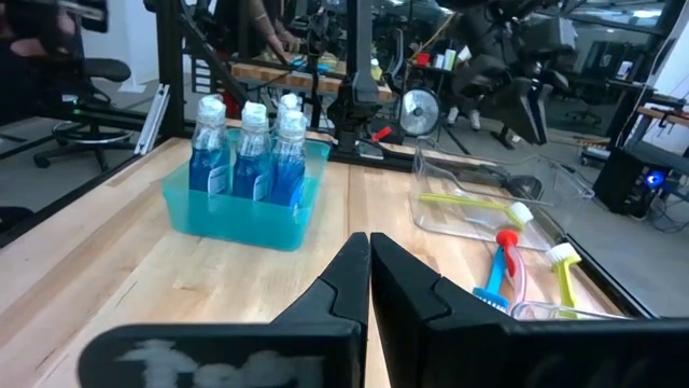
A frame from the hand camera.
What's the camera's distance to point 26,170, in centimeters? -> Approximately 212.8 centimeters
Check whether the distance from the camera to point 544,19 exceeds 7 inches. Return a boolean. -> True
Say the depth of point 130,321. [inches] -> Approximately 12.4 inches
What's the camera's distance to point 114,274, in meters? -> Approximately 0.364 meters
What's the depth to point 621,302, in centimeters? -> Approximately 44.2 centimeters
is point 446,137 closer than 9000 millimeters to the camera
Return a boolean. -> True
